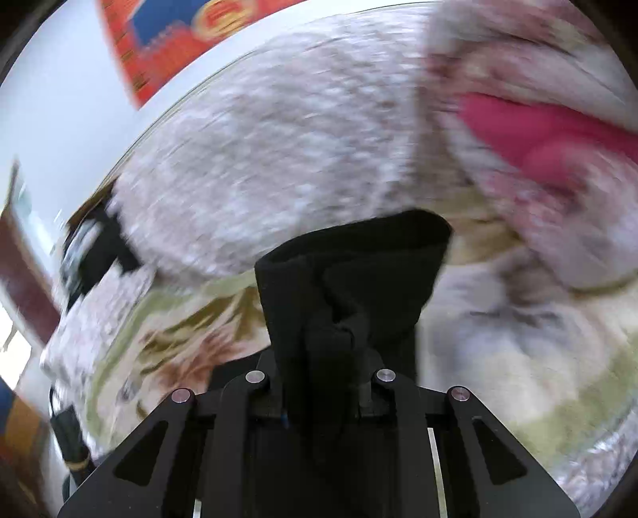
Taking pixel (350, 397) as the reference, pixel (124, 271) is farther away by 48.7 centimeters.
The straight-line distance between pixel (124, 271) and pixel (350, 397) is 75.6 centimeters.
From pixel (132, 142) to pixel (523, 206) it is 126.8 centimeters.
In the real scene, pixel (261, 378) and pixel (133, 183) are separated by 76.0 centimeters, point to point.
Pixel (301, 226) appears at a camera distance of 51.0 centimeters.
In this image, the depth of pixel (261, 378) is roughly 7.6 centimeters.
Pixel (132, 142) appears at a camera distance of 73.0 centimeters.
